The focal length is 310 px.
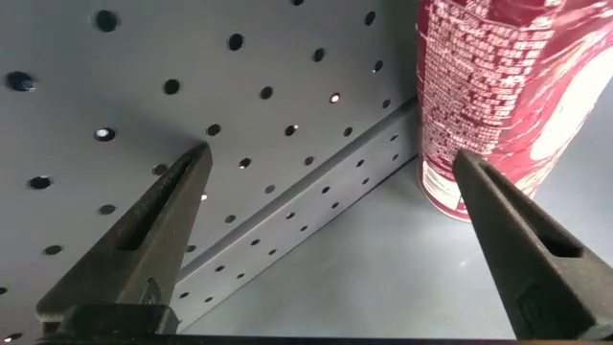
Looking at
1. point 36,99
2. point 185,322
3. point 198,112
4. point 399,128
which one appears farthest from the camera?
point 185,322

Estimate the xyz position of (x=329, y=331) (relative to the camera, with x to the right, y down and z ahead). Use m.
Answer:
(0.013, 0.088, 0.177)

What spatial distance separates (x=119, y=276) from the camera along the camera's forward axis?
69 millimetres

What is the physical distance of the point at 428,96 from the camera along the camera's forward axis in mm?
126

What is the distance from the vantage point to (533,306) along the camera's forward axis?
77 mm

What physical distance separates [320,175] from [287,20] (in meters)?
0.09

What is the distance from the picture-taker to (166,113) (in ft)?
0.30

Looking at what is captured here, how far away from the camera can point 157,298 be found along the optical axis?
0.270ft

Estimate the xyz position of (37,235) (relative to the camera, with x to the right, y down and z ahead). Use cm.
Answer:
(-8.4, 1.9, 9.6)

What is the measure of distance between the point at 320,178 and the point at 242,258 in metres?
0.06

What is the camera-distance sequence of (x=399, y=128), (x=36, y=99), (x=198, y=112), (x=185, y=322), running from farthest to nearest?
(x=185, y=322) > (x=399, y=128) > (x=198, y=112) > (x=36, y=99)

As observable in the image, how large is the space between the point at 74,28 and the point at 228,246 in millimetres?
115

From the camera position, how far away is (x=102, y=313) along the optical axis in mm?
61

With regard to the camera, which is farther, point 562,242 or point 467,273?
point 467,273

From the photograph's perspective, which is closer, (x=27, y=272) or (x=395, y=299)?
(x=27, y=272)

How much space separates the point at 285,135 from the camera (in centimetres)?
12.6

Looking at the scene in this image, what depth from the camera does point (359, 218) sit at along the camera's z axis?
0.20 meters

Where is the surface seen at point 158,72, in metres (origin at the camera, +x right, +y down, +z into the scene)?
(-0.038, -0.027, 0.081)

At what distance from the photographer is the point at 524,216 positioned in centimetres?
9.0

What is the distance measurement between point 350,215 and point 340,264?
0.03 meters

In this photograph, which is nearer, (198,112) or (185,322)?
(198,112)

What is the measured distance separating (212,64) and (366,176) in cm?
12.1

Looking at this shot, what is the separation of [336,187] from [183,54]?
11.3 centimetres
